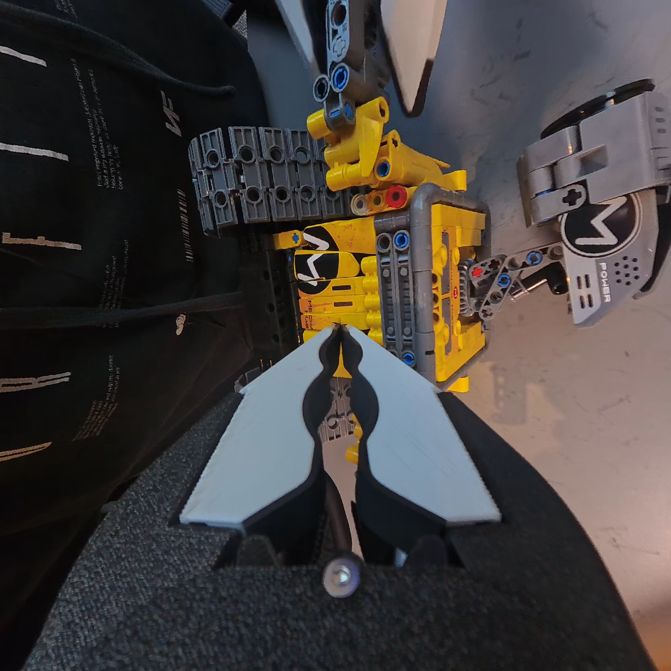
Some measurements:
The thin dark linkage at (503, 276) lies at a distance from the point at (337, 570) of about 14 cm.
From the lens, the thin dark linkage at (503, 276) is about 15 cm away.
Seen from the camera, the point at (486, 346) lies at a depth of 20 cm.
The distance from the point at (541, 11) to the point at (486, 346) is 16 cm.
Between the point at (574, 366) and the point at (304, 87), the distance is 27 cm.
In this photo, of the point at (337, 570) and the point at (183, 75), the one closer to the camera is the point at (337, 570).
